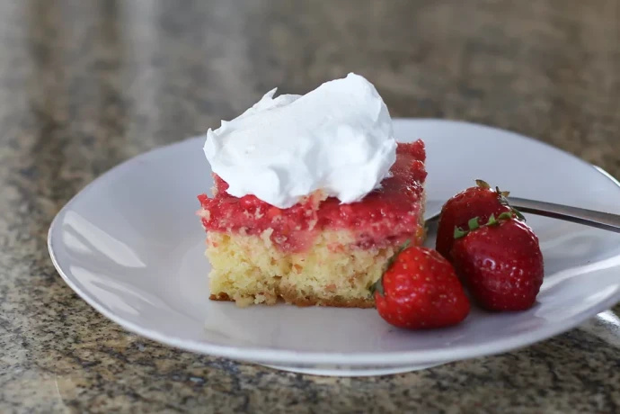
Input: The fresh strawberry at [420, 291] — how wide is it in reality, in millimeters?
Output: 29
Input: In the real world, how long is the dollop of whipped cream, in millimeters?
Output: 62
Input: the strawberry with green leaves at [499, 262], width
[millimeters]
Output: 34
